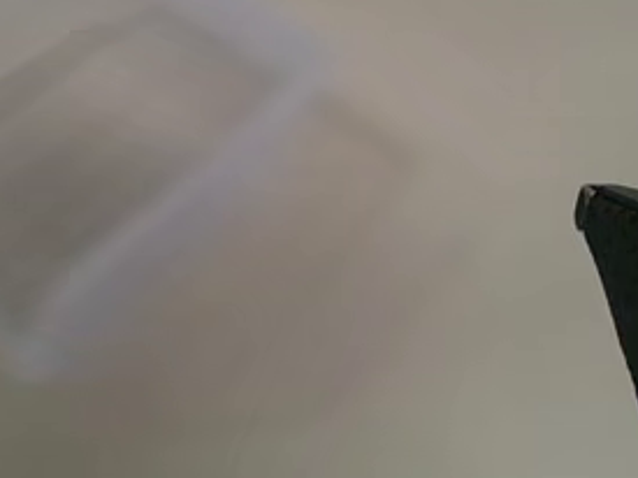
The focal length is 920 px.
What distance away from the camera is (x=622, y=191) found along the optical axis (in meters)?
0.104

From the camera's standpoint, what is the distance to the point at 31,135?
0.843 ft

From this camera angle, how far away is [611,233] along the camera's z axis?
0.104 meters

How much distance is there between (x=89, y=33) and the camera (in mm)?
282

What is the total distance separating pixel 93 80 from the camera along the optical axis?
0.273 meters
